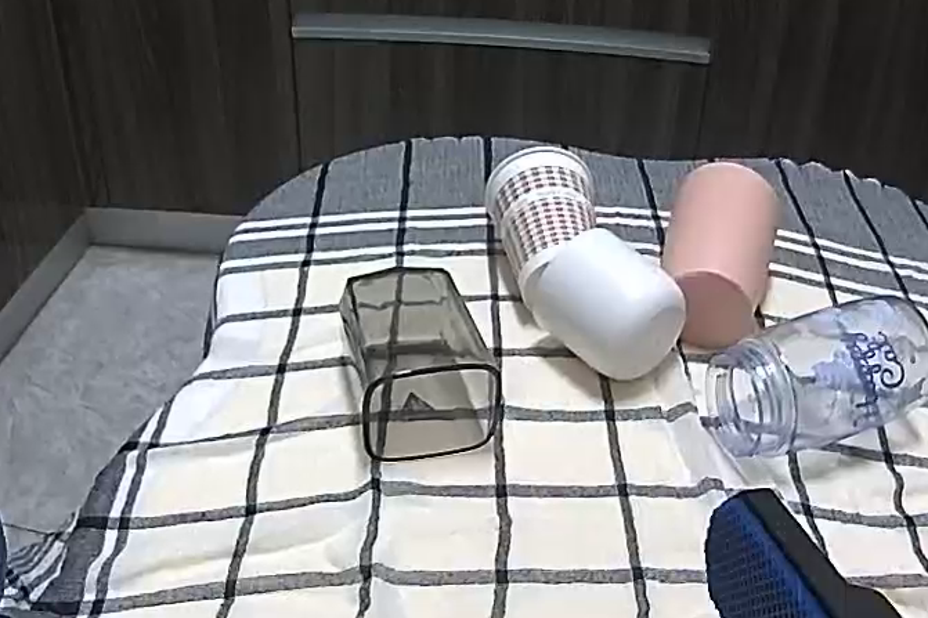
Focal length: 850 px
I need the dotted paper cup near <538, 194> at the pink cup near <722, 231>. Do I move it left or right in the picture? right
Is the width of the white cup near <607, 299> smaller than 200 millimeters? (Y/N) Y
The dotted paper cup near <538, 194> stays where it is. Does the white cup near <607, 299> need to move up or down in the image to get there? up
camera frame: the location of the white cup near <607, 299> relative to the pink cup near <722, 231>, as left/right, up/down, forward/back distances? Give it in millimeters. Count right and down and forward as positive. [-84, 38, -33]
